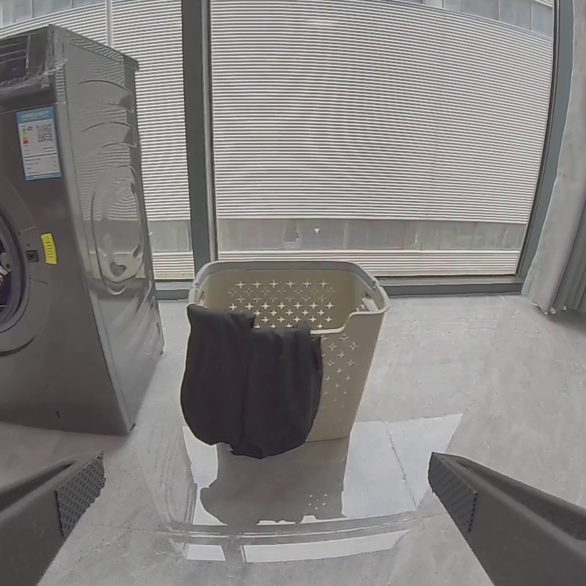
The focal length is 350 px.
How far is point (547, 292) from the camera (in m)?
1.182
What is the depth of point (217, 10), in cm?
101.0
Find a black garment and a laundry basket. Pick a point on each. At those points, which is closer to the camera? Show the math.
Black garment: at (249, 390), depth ≈ 60.7 cm
Laundry basket: at (344, 304), depth ≈ 84.0 cm
Depths: 60.7 < 84.0
Closer to the camera: black garment
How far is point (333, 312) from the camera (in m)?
0.862
